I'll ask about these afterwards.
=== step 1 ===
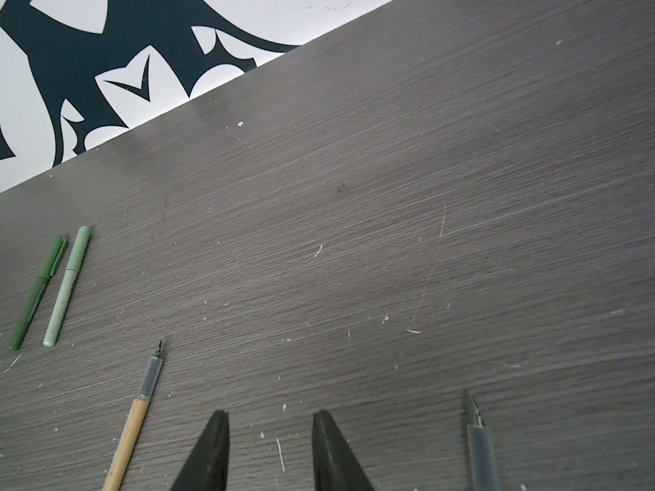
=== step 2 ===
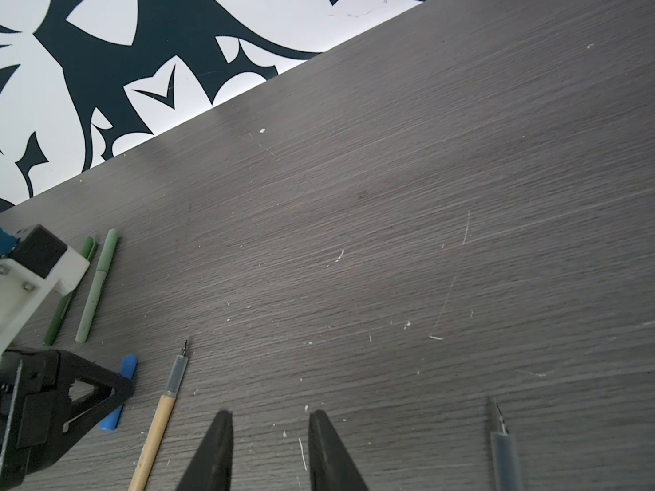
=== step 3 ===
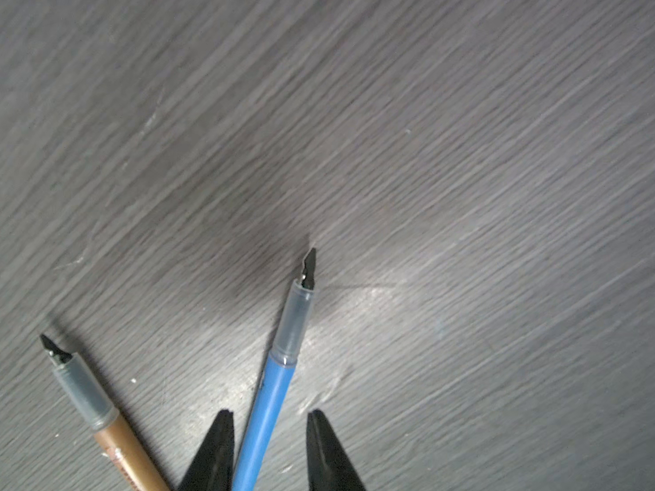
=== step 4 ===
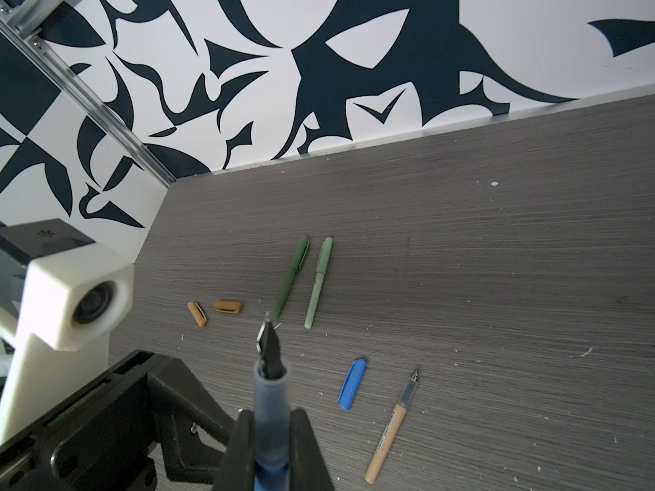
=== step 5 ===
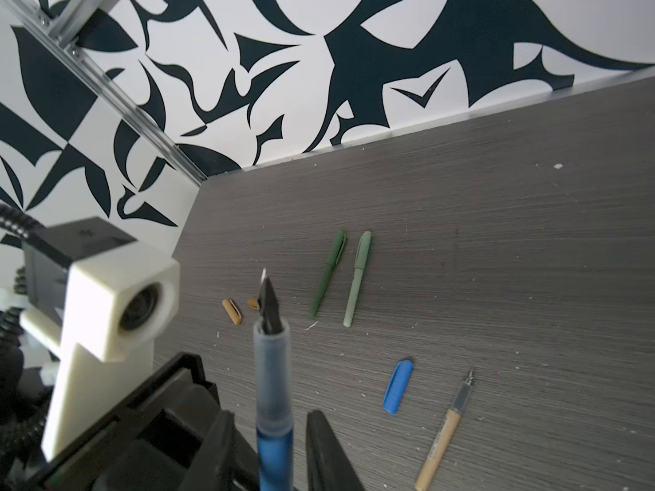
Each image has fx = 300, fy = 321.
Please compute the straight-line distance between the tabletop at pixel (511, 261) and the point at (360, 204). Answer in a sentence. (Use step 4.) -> The actual distance between the tabletop at pixel (511, 261) and the point at (360, 204) is close to 8.4 inches.
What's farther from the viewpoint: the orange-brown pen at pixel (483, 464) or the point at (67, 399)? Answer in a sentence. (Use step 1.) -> Of the orange-brown pen at pixel (483, 464) and the point at (67, 399), the one with the larger depth is the point at (67, 399).
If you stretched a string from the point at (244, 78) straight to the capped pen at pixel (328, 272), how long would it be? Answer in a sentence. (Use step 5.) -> Measured point to point, the point at (244, 78) and the capped pen at pixel (328, 272) are 15.0 inches apart.
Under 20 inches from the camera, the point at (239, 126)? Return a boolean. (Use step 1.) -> True
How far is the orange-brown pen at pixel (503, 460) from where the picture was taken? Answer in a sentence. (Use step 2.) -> The distance between the camera and the orange-brown pen at pixel (503, 460) comes out to 6.5 inches.
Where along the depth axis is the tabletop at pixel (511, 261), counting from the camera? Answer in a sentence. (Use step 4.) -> The distance from the camera to the tabletop at pixel (511, 261) is 15.6 inches.
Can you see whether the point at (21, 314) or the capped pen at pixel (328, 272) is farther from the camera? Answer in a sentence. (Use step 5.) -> In terms of distance to the camera, between the point at (21, 314) and the capped pen at pixel (328, 272) the larger belongs to the capped pen at pixel (328, 272).
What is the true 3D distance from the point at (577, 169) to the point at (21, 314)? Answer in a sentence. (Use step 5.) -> The real-world distance between the point at (577, 169) and the point at (21, 314) is approximately 20.5 inches.
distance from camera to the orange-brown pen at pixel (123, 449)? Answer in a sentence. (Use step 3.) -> The orange-brown pen at pixel (123, 449) sits 4.4 inches from the camera.
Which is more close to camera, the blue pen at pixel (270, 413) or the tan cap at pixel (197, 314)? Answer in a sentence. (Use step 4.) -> The blue pen at pixel (270, 413) and the tan cap at pixel (197, 314) differ in depth, and the closer of them is the blue pen.
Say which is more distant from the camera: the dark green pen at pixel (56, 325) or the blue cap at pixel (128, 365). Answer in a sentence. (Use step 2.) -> Of the pair the dark green pen at pixel (56, 325) and the blue cap at pixel (128, 365), the one farther out is the dark green pen.
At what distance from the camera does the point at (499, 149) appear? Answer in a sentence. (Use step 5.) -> The z-distance from the camera to the point at (499, 149) is 18.3 inches.
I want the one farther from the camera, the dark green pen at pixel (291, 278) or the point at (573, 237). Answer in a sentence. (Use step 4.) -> Depth comparison of the dark green pen at pixel (291, 278) and the point at (573, 237): the farther is the dark green pen at pixel (291, 278).
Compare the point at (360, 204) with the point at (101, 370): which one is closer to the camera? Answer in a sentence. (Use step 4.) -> Of the point at (360, 204) and the point at (101, 370), the lower depth value goes to the point at (101, 370).
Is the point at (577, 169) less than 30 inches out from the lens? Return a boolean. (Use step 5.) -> True
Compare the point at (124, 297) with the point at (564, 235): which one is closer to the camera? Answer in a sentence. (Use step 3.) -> Measured from the camera, the closer of the point at (124, 297) and the point at (564, 235) is the point at (124, 297).
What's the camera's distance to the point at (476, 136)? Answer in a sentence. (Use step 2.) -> The camera sees the point at (476, 136) at a depth of 11.3 inches.
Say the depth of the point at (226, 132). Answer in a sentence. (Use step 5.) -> The point at (226, 132) has a depth from the camera of 26.5 inches.
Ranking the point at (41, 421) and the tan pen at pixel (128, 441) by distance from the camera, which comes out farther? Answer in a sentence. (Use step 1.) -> Between the point at (41, 421) and the tan pen at pixel (128, 441), the more distant from the lens is the point at (41, 421).
